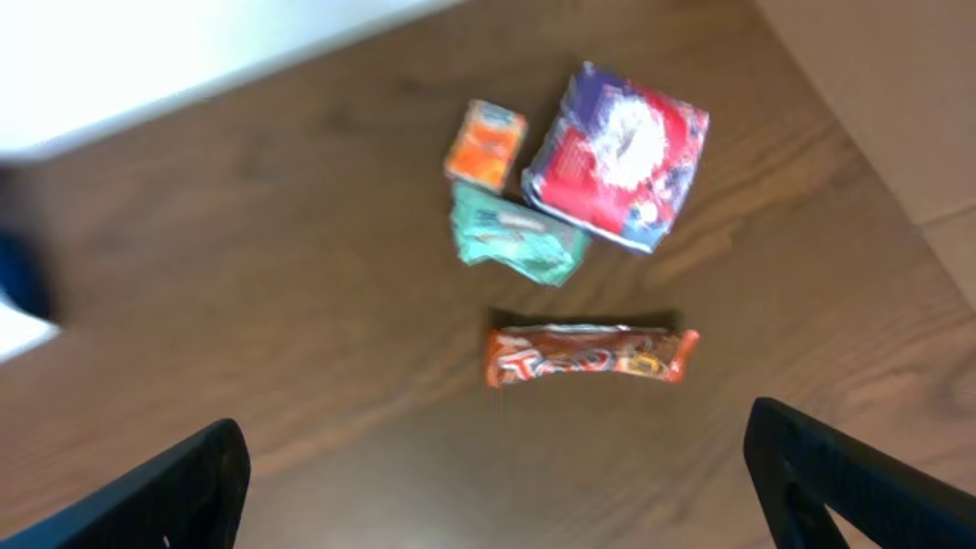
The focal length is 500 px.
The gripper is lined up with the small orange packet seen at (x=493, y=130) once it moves 6 millimetres to the right and 4 millimetres up.
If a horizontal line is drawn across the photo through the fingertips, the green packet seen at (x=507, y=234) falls above it.
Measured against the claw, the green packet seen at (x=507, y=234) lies right.
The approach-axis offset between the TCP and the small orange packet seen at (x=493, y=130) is 378 millimetres.
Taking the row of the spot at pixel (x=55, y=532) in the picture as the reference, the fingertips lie above it.
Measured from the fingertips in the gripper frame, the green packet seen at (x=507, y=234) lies 17 millimetres to the right, 73 millimetres down and 321 millimetres forward.
